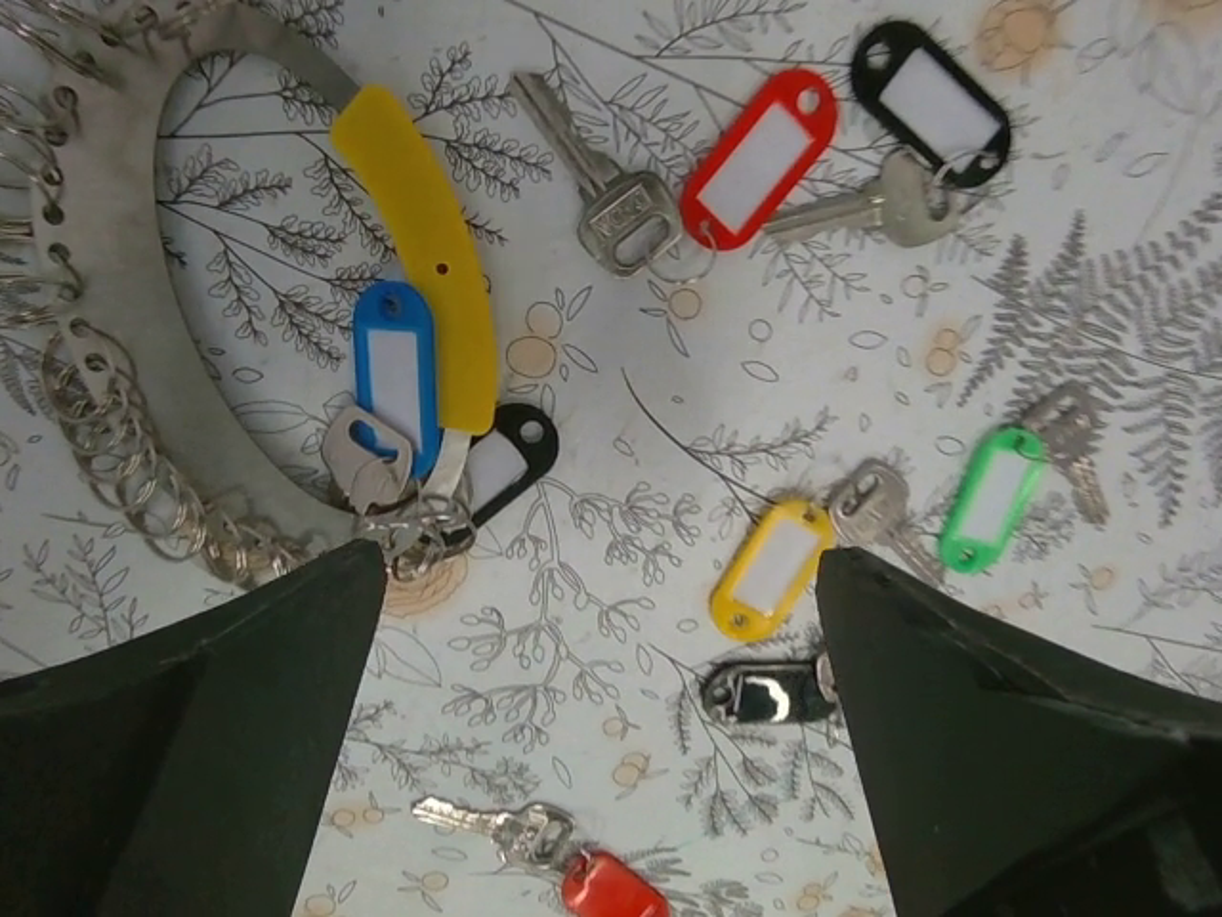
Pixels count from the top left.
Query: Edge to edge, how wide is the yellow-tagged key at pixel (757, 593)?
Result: approx. 22mm
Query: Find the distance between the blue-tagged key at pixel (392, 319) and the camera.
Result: approx. 177mm
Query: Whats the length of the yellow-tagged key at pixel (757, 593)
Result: approx. 48mm
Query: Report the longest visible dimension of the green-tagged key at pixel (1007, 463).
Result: approx. 48mm
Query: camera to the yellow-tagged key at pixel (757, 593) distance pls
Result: approx. 221mm
